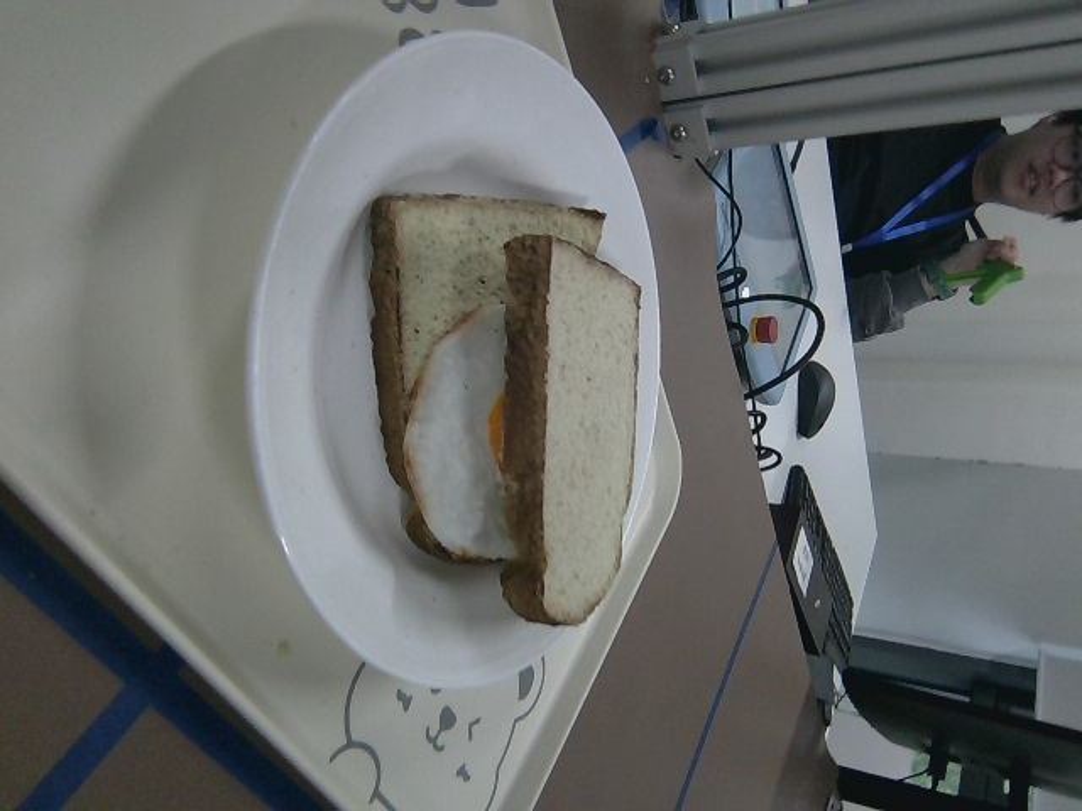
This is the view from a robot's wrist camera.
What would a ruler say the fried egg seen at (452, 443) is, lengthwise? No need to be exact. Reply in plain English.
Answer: The estimate for the length of the fried egg seen at (452, 443) is 8 centimetres.
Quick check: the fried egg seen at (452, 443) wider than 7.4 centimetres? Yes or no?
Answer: no
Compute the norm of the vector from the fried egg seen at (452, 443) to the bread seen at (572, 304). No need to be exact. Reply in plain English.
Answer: Straight-line distance, the fried egg seen at (452, 443) to the bread seen at (572, 304): 6 centimetres.
